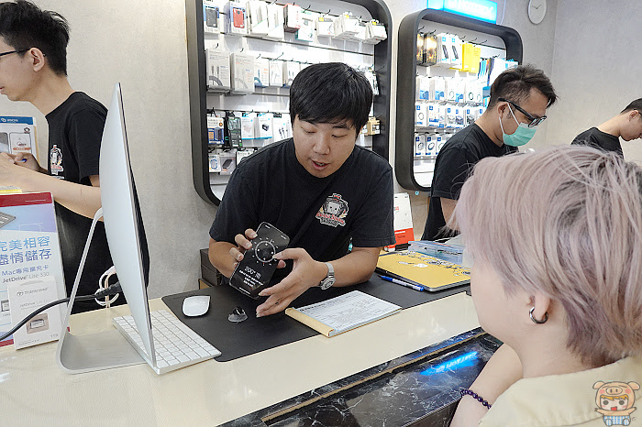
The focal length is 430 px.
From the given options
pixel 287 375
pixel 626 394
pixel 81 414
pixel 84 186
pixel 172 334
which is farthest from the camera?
pixel 84 186

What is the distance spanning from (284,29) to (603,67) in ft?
11.6

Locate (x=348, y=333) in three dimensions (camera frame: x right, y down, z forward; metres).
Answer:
(0.07, 0.31, 1.13)

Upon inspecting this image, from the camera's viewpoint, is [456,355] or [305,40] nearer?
[456,355]

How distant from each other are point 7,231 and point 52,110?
791mm

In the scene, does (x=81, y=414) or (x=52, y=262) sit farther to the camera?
(x=52, y=262)

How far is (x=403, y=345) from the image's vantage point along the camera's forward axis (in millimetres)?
1066

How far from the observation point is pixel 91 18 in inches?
95.2

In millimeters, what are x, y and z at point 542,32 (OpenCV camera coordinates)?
(2446, -2000, 4781)

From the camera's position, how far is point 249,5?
2.76m

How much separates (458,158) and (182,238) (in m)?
1.81

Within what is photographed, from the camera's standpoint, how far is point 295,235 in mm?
1688

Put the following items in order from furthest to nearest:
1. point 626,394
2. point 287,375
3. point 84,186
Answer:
1. point 84,186
2. point 287,375
3. point 626,394

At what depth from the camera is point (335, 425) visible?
31.4 inches

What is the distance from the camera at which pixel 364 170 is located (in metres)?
1.71

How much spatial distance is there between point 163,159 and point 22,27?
3.97 feet

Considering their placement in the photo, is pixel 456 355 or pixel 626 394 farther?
pixel 456 355

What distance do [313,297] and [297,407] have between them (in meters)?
0.55

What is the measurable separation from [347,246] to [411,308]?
62cm

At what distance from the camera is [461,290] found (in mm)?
1479

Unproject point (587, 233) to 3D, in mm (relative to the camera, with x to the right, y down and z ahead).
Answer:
(336, 25, 545)

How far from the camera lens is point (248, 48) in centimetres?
289

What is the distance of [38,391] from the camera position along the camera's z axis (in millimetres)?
855
